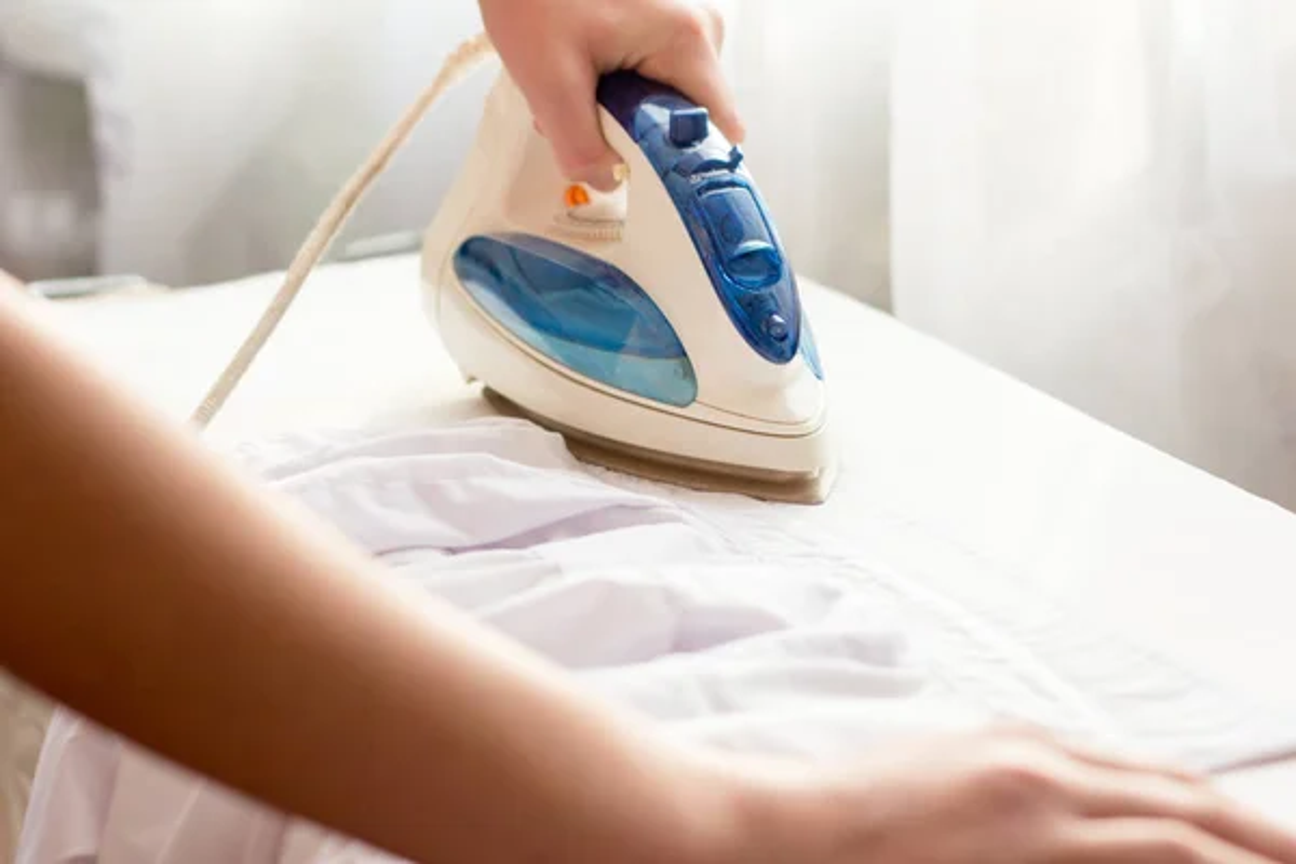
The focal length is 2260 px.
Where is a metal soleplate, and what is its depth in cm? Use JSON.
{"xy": [677, 465], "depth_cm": 117.3}
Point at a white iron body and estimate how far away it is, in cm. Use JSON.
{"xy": [662, 266], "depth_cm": 116.8}
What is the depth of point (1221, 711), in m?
0.96
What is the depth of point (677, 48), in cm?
117.0
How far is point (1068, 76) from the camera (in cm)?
140.4
